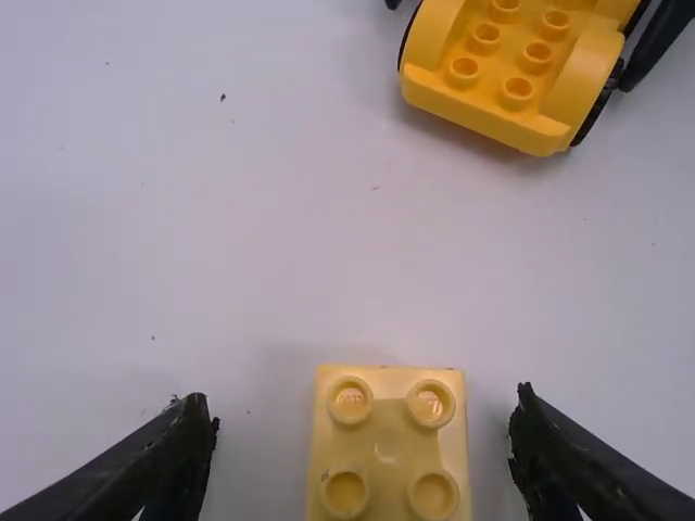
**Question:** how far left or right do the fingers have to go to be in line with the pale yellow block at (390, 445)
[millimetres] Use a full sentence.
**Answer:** Measured sideways from the fingers, the position of the pale yellow block at (390, 445) is 6 mm to the right.

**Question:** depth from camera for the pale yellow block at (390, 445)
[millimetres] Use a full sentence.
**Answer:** The pale yellow block at (390, 445) appears at a camera distance of 85 mm.

